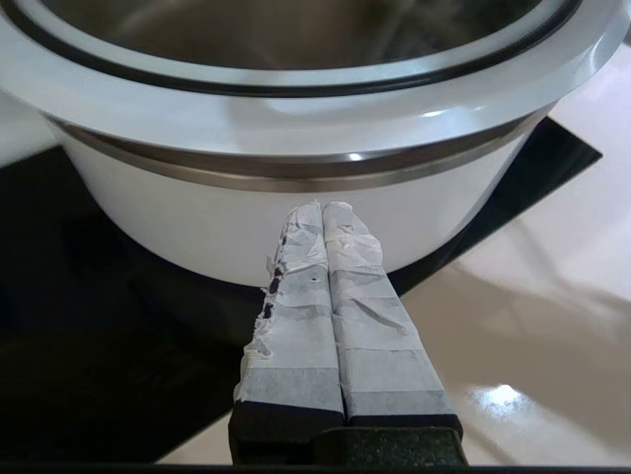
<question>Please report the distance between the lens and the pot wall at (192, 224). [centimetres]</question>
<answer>about 20.8 centimetres</answer>
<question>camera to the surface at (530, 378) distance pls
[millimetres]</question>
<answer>about 257 millimetres</answer>
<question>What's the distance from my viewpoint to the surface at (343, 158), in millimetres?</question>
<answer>about 163 millimetres</answer>
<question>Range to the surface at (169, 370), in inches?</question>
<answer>about 9.3 inches</answer>
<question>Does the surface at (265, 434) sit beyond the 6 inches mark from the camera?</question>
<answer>no</answer>
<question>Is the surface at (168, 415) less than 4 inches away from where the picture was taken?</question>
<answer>no</answer>
